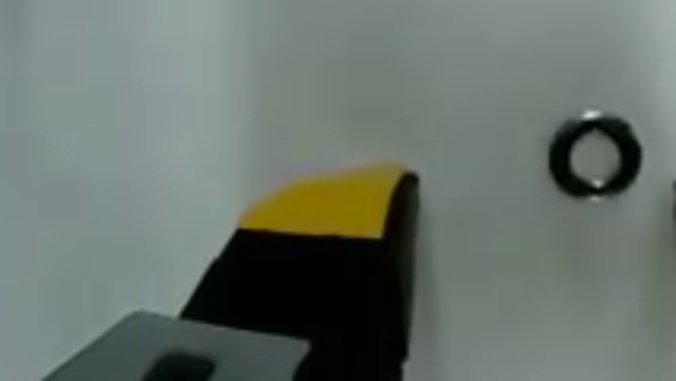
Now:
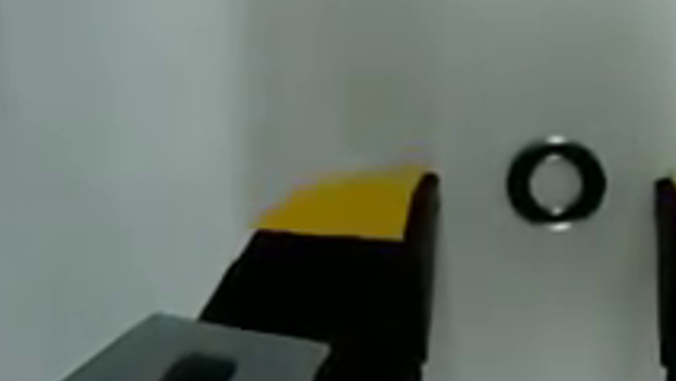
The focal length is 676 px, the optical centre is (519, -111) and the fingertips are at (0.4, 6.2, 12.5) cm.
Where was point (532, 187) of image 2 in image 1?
[572, 161]
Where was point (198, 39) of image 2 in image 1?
[235, 35]
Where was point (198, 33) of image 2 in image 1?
[235, 29]
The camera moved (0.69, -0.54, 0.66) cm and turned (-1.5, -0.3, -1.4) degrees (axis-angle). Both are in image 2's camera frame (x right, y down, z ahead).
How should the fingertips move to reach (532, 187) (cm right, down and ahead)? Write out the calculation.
Same point in image 1: (572, 161)
Lens distortion: significant, but it mostly cancels in the depth
Without the rotation = (572, 161) rotated by (1.5, 0.3, 1.4) degrees = (569, 142)
Disparity in y = 142 - 187 = -45 px
Pixels from centre = 142 - (-111) = 253 px
Depth = (focal length * move down - pixels from centre * move ahead) / disparity = (676 * (-0.54) - 253 * 0.66) / (-45) = (-365.04 - 166.98) / (-45) = -532.02 / (-45) = 11.8 cm
Right of the camera ~ 0.2 cm
Down from the camera ~ 5.6 cm
From the fingertips = (right, down, depth) - fingertips = (0.2, 5.6, 11.8) - (0.4, 6.2, 12.5) = (-0.2, -0.6, -0.7) cm
Is that point where the fingertips would close? yes
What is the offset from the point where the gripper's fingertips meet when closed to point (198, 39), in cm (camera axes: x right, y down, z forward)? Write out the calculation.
Same point in image 1: (235, 35)
Lens distortion: too large to triangulate
Depth by eye ~ 13.1 cm
Right of the camera ~ -6.9 cm
Down from the camera ~ 3.2 cm
From the fingertips = (right, down, depth) - fingertips = (-6.9, 3.2, 13.1) - (0.4, 6.2, 12.5) = (-7.3, -3.0, 0.6) cm
Is that point where the fingertips would close? no
